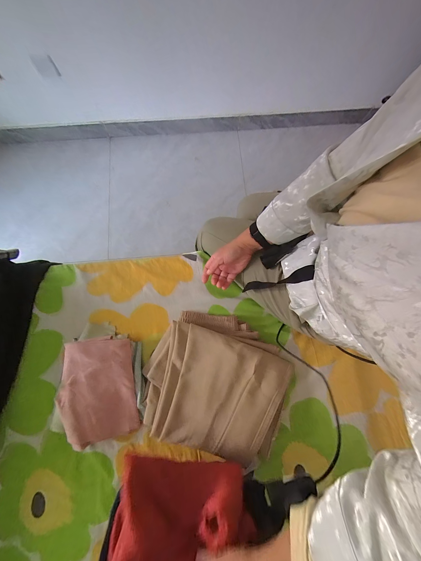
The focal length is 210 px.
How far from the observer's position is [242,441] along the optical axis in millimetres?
493

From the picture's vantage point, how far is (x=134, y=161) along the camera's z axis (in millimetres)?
1466

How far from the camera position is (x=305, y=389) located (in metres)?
0.56

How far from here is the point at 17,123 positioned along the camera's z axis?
1454mm

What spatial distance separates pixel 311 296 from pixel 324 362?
254 millimetres

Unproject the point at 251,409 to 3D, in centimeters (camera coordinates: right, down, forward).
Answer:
(9.7, 30.5, 50.3)

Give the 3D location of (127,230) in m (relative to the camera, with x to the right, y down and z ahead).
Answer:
(-0.480, -0.291, 1.225)

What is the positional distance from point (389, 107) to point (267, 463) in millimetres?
702

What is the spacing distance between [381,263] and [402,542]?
0.928ft

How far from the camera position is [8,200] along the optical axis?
1.32 meters

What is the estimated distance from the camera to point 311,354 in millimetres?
575

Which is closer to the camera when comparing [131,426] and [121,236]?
[131,426]

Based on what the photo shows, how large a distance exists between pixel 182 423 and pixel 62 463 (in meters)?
0.32

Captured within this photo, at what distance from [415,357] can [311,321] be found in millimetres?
285

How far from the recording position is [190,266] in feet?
2.08

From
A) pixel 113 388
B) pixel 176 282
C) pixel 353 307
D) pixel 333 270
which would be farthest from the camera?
pixel 176 282

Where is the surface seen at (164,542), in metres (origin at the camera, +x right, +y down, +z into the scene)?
(-0.063, 0.362, 0.294)

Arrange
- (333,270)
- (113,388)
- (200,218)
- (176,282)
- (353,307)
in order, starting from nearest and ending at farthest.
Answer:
(353,307), (333,270), (113,388), (176,282), (200,218)

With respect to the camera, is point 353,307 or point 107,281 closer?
point 353,307

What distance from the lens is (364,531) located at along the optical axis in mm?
235

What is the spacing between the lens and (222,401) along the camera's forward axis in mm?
512

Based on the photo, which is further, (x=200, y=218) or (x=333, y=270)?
(x=200, y=218)

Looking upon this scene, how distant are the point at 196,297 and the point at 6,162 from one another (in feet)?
5.74
